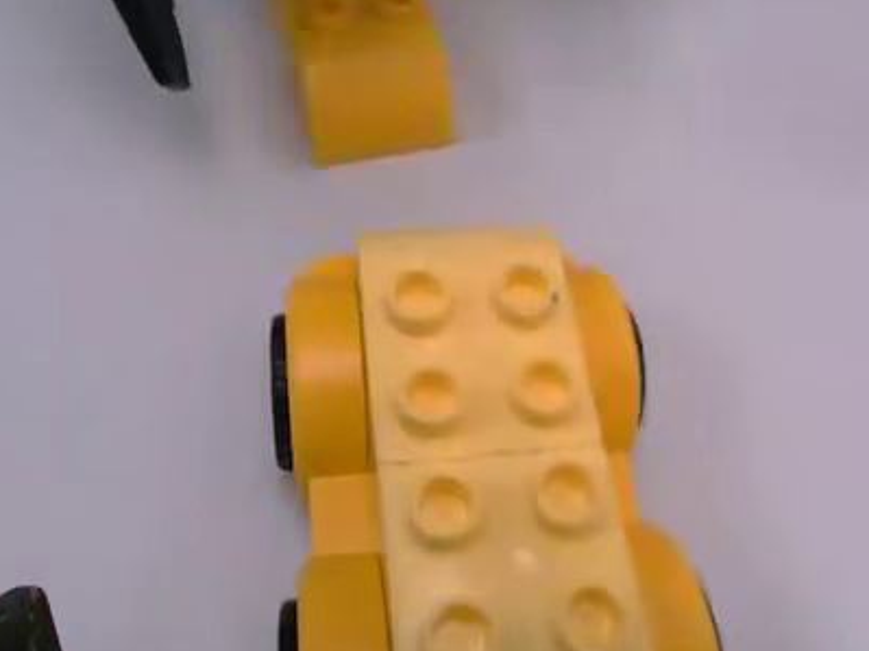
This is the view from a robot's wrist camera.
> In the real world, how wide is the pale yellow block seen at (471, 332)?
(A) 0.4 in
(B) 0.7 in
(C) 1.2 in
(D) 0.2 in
C
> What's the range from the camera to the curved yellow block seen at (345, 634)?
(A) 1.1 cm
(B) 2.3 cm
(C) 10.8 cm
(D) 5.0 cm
C
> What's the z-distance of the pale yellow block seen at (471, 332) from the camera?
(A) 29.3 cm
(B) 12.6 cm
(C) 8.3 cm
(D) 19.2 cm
B
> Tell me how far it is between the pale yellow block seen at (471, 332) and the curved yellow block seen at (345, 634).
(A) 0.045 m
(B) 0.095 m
A
